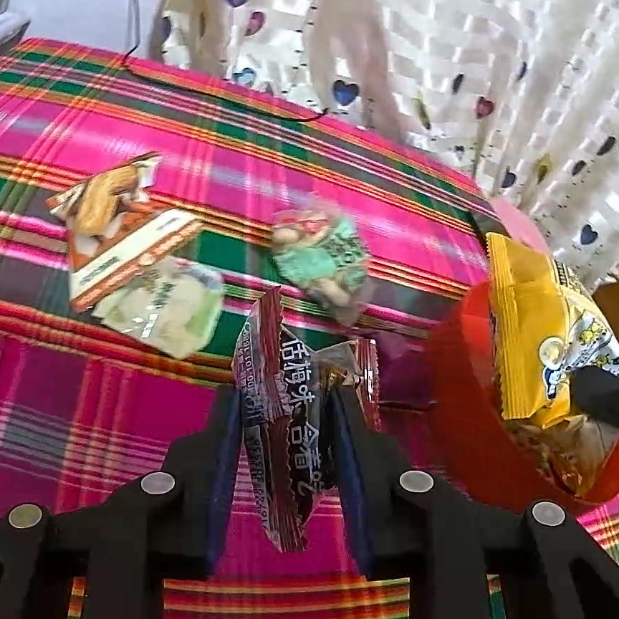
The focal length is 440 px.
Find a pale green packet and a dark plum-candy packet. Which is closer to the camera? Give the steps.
Pale green packet: pixel (168, 299), depth ~ 24.9 cm
Dark plum-candy packet: pixel (293, 413), depth ~ 10.3 cm
Compare the depths: 10.3 < 24.9
Closer to the camera: dark plum-candy packet
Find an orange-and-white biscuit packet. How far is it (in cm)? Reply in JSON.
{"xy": [119, 230], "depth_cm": 24.1}
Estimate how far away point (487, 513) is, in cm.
6.9
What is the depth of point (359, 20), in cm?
57.1
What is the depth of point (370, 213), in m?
0.463
